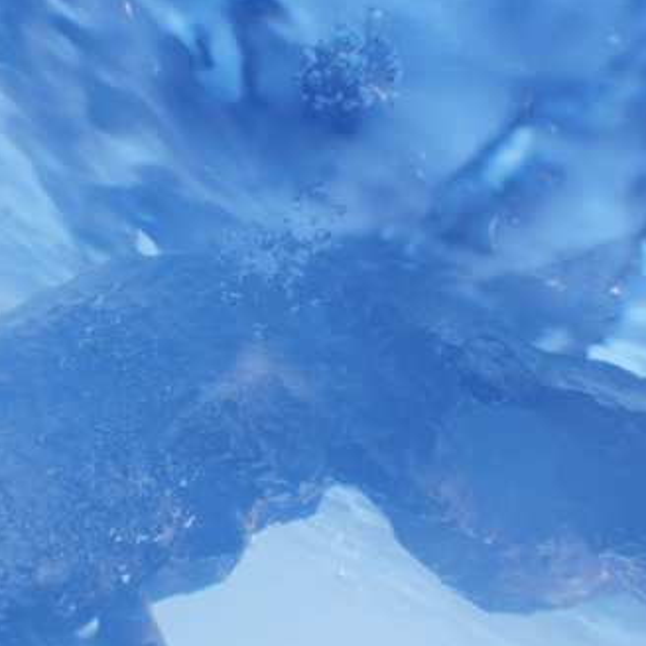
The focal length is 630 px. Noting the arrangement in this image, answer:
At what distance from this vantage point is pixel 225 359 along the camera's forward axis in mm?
13883

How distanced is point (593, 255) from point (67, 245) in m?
14.6

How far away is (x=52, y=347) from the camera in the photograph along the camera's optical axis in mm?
14931

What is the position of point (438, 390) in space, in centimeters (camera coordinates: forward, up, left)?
(1225, -131, -202)

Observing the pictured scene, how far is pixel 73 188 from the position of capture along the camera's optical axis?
15.2 metres

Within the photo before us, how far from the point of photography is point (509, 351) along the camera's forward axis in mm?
11159

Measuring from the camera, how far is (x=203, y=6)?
8.91 metres

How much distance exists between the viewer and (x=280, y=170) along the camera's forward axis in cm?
1108

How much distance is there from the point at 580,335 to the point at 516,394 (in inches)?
56.4

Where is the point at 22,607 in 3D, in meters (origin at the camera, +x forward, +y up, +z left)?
(11.03, -5.55, 5.82)

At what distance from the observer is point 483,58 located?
788cm

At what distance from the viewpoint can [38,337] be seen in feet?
49.0

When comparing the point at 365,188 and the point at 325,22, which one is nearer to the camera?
the point at 325,22

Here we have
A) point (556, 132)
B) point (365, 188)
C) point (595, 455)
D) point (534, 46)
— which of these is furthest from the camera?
point (595, 455)

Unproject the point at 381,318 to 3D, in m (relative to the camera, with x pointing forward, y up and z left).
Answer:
(12.18, 0.05, -0.97)

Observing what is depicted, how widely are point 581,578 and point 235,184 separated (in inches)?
424

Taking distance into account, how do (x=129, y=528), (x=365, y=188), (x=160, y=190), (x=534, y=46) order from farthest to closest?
(x=160, y=190) → (x=129, y=528) → (x=365, y=188) → (x=534, y=46)

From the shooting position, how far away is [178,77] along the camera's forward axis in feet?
33.8

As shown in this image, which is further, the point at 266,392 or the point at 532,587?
the point at 532,587

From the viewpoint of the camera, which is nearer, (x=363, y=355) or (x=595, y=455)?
(x=595, y=455)

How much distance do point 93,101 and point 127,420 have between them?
6.95m

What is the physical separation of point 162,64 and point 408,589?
114ft

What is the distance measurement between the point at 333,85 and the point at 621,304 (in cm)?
523
